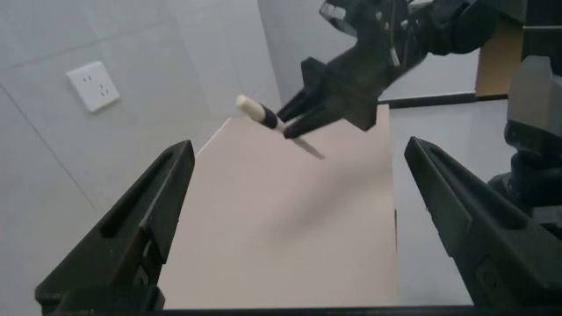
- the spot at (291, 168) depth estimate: 73.6 cm
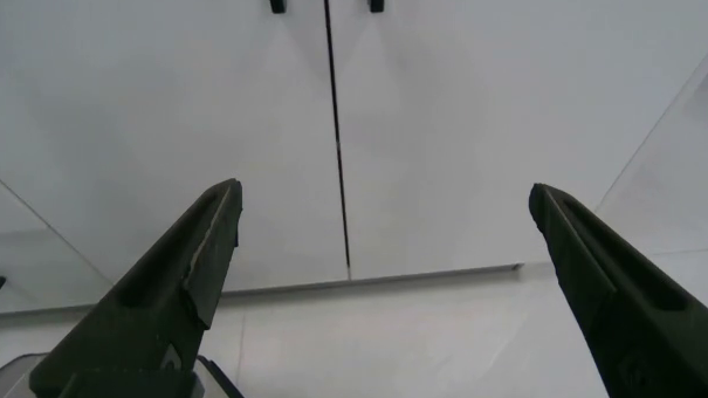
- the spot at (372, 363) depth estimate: 63.6 cm
